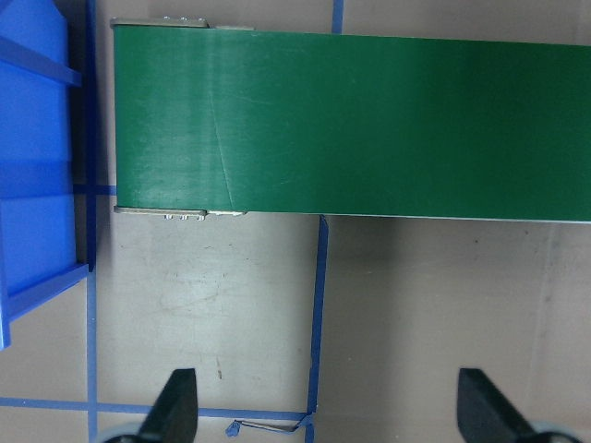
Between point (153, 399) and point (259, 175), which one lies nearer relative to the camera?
point (259, 175)

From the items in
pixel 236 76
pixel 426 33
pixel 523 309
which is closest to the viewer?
pixel 236 76

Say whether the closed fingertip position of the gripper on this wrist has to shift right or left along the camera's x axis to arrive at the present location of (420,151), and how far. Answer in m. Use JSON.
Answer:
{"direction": "right", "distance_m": 0.093}

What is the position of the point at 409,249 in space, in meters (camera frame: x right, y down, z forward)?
(0.117, 0.028, 0.449)

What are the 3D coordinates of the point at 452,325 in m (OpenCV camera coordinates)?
(0.167, 0.110, 0.461)

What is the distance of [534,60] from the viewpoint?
0.358 metres

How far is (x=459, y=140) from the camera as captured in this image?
14.44 inches

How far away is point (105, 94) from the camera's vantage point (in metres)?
0.424

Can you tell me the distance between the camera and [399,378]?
46.9cm

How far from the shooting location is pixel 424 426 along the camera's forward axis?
47.7cm

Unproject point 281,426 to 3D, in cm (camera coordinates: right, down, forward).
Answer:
(-1.8, 22.5, 47.3)

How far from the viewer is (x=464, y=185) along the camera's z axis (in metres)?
0.370

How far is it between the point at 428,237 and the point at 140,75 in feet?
1.030

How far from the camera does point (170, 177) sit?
0.367m

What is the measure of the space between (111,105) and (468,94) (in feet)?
1.102

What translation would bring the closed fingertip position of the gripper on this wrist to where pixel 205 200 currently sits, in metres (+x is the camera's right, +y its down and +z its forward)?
(-0.092, -0.077, 0.209)

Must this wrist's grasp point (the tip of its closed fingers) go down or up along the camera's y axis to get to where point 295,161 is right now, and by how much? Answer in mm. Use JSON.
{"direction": "up", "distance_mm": 111}

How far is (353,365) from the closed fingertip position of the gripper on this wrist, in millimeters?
324

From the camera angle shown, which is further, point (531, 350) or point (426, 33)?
point (531, 350)

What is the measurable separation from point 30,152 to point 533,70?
16.77 inches

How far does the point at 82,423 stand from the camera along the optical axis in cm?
47.0

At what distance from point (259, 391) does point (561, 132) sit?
1.278ft

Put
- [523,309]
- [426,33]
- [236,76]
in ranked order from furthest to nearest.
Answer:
[523,309], [426,33], [236,76]

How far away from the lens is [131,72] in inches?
13.96

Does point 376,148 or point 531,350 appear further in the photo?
point 531,350

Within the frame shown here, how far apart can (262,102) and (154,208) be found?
12.9cm

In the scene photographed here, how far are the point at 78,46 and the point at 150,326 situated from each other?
291mm
